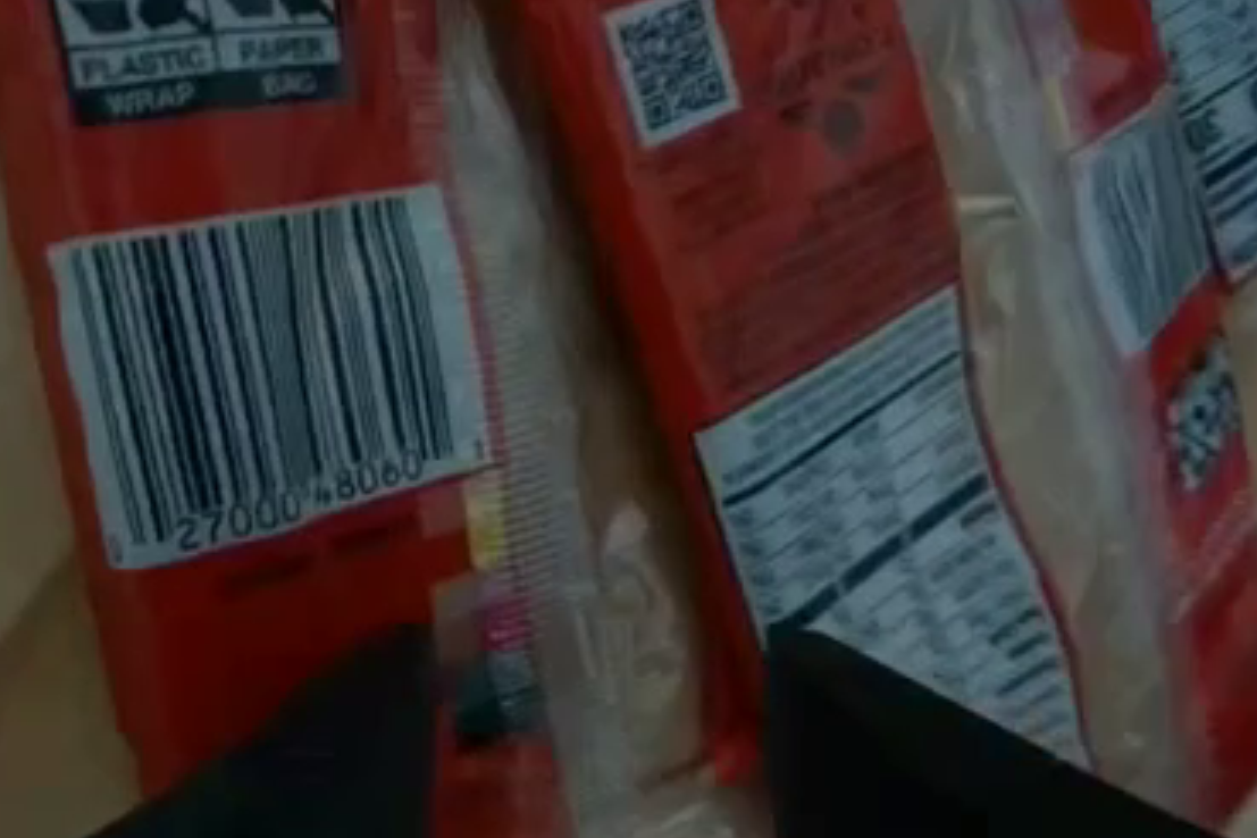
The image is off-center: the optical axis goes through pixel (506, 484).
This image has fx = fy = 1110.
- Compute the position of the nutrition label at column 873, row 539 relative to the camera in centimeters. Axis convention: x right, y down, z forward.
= [4.2, 0.6, 12.5]
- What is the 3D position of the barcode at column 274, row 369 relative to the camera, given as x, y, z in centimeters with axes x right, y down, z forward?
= [-2.0, -1.0, 9.4]
